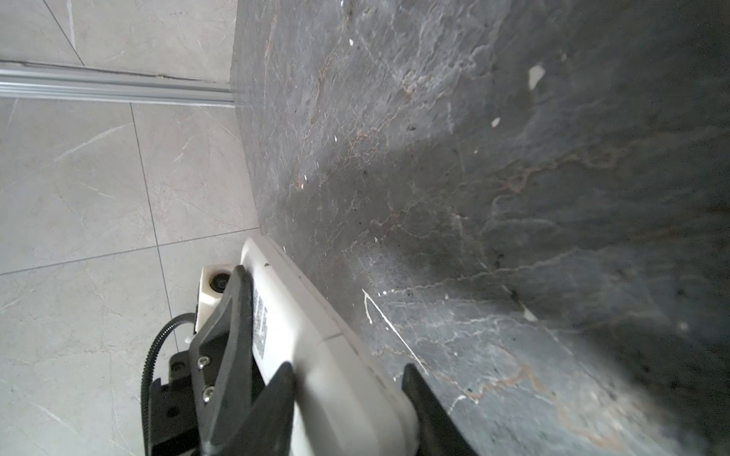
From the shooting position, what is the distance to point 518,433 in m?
0.108

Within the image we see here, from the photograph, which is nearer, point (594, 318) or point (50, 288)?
point (594, 318)

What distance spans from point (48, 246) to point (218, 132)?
33.7 centimetres

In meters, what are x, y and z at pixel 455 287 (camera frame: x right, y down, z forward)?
(0.051, 0.027, 0.123)

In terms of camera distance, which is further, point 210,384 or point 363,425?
point 210,384

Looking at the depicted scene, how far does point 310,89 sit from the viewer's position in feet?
0.703

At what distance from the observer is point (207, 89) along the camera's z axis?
1.757 ft

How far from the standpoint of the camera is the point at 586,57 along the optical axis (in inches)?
2.81

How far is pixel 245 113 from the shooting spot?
0.436 meters

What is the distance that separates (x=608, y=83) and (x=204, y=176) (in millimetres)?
605

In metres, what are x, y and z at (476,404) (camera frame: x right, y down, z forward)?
(0.062, 0.080, 0.124)

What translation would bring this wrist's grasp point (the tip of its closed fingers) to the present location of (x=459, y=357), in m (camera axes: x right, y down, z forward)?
(0.056, 0.010, 0.033)

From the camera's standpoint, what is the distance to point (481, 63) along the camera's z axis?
95 millimetres

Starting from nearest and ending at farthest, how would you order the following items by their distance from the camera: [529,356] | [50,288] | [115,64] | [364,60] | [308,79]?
[529,356] < [364,60] < [308,79] < [50,288] < [115,64]

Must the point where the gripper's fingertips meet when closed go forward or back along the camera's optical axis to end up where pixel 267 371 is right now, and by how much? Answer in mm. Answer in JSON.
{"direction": "forward", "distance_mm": 24}

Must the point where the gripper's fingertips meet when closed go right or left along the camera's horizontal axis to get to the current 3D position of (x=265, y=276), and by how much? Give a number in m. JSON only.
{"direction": "left", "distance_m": 0.040}

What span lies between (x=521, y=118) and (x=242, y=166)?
1.918 feet

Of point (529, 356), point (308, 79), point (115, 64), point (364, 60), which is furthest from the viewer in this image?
point (115, 64)

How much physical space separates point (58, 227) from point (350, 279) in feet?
1.744

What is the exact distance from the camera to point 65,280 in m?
0.421

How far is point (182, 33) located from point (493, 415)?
590 millimetres

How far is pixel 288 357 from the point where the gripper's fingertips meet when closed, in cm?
2.3

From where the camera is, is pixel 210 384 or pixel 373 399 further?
pixel 210 384

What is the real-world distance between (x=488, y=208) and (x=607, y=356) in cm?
5.6

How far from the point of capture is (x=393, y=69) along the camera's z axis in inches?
5.23

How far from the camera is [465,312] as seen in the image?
0.393ft

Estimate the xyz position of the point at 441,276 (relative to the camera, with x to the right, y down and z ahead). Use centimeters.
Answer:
(4.6, 2.3, 12.9)
